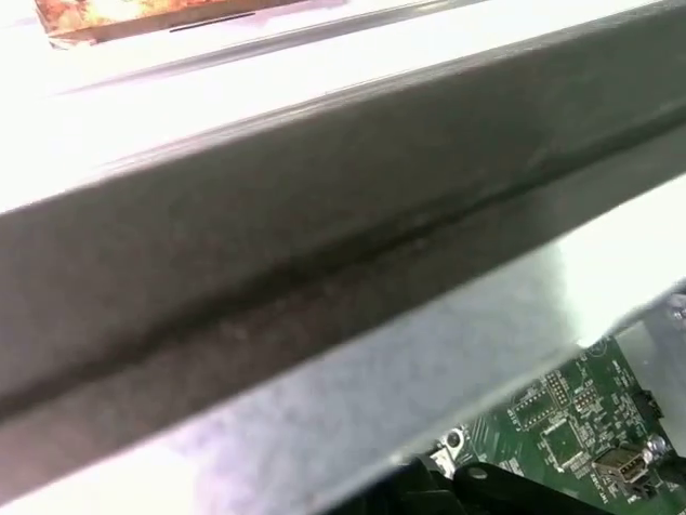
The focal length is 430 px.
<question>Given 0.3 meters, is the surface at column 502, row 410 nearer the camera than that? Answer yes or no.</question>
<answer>Yes.</answer>
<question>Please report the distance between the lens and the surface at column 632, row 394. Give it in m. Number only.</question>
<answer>0.198</answer>
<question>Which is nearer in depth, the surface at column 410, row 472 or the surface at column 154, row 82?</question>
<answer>surface at column 410, row 472</answer>
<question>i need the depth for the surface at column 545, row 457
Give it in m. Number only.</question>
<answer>0.181</answer>
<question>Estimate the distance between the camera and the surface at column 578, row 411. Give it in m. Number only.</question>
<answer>0.190</answer>
